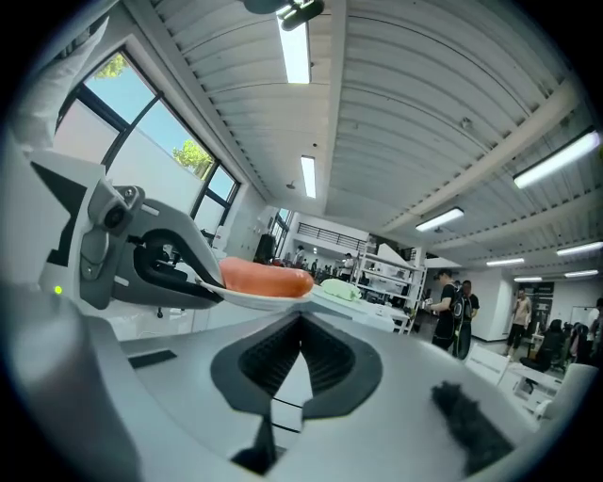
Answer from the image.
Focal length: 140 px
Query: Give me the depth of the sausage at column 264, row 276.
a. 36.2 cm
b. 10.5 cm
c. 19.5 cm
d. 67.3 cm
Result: b
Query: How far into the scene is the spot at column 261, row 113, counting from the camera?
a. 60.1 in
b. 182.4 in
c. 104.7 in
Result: a
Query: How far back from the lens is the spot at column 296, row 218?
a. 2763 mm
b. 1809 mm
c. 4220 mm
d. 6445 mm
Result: c
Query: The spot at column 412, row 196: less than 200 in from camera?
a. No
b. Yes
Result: b
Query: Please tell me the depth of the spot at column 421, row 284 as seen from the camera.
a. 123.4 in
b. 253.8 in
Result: a
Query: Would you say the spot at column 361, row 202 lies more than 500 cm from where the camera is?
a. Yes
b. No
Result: b
